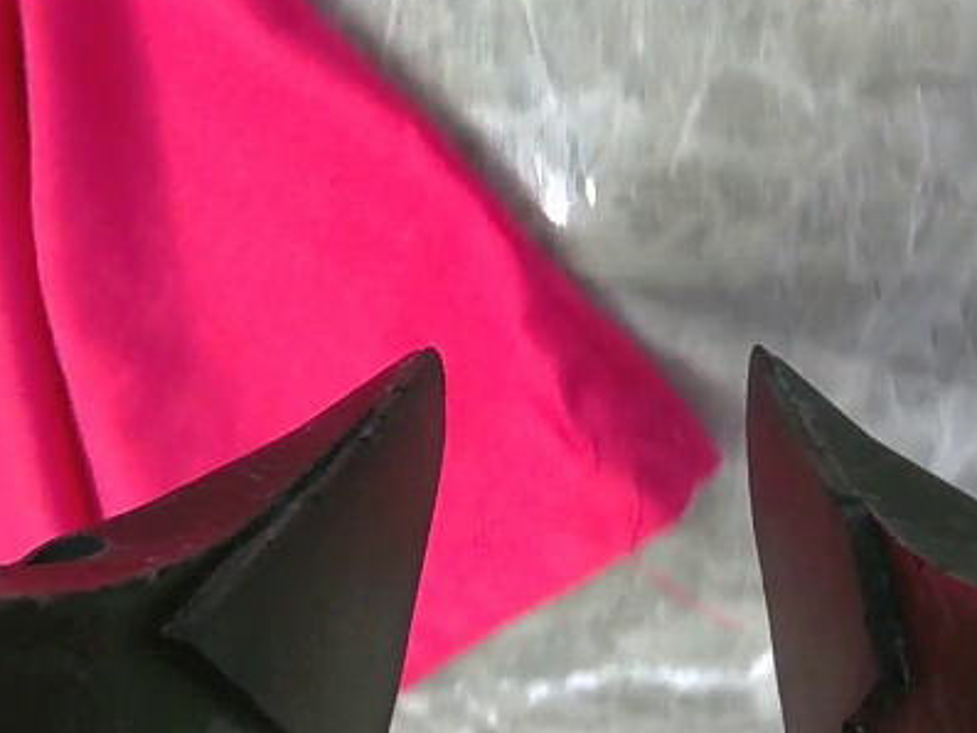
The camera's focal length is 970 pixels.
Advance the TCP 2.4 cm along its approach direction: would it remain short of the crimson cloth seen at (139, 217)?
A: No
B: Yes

B

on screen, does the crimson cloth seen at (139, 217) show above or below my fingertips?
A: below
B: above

B

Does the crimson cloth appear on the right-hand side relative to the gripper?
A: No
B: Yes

A

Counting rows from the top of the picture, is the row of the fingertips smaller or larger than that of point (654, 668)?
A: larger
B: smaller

B

